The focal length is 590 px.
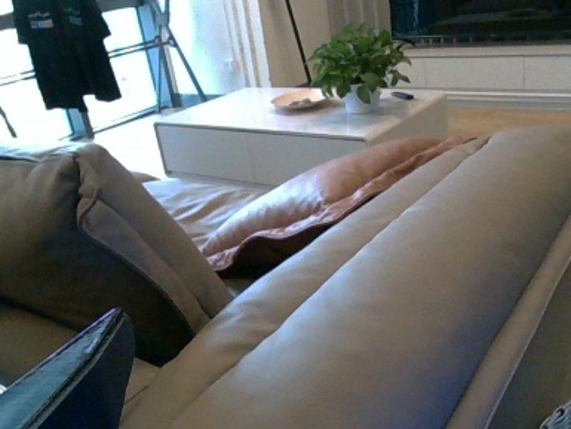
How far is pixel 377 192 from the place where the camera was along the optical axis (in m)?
0.926

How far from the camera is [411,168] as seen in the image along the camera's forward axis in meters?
1.029

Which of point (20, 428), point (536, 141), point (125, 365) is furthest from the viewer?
point (536, 141)

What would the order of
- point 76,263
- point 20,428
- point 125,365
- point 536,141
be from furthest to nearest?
point 536,141 → point 76,263 → point 125,365 → point 20,428

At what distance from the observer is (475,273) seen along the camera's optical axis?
0.611 m

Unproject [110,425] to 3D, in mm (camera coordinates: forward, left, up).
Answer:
(93, 27, -33)

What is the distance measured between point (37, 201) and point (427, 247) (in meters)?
0.393

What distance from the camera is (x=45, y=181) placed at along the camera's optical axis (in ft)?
1.804

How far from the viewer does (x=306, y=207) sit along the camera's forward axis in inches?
37.70

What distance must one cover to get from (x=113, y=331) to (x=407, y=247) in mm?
570

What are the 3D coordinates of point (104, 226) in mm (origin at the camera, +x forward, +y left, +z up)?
(565, 170, -11)

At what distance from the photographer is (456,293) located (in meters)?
0.576

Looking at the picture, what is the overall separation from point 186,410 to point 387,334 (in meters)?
0.180

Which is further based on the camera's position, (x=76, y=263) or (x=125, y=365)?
(x=76, y=263)

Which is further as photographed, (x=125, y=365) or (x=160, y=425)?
(x=160, y=425)

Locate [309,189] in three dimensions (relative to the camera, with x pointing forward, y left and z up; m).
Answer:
(0.994, -0.040, 0.042)

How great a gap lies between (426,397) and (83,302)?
364 mm

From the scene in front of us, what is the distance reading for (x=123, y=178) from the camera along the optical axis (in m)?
0.595

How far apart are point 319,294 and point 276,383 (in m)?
0.139

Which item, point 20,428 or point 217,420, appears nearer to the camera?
point 20,428

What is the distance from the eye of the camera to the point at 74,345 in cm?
8.7

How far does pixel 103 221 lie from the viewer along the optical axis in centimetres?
56.3

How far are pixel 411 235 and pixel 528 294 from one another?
14.6 cm
